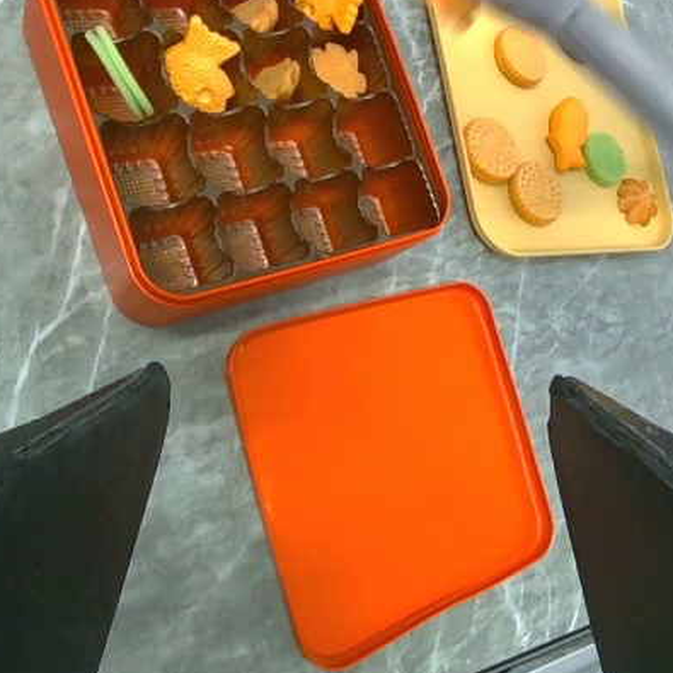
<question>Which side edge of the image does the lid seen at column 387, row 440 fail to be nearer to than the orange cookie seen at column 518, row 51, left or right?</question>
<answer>right</answer>
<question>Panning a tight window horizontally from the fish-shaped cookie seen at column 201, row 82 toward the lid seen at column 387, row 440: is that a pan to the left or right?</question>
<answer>right</answer>
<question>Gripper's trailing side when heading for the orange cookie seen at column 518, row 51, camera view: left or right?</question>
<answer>left</answer>
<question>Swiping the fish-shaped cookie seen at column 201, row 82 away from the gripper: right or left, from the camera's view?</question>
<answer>left</answer>
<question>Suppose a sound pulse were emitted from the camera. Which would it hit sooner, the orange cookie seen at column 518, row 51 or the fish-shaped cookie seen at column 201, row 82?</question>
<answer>the fish-shaped cookie</answer>
